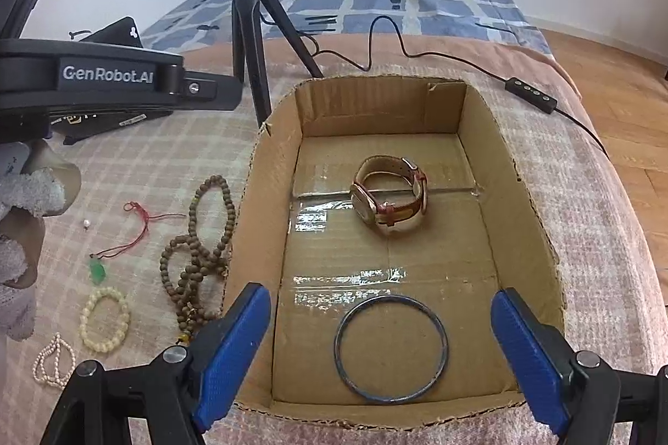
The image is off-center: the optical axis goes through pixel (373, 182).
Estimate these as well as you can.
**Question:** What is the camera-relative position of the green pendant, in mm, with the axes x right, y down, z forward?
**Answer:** (-251, 70, 222)

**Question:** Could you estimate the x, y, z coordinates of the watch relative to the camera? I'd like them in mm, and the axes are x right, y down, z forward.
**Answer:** (-1, 13, 238)

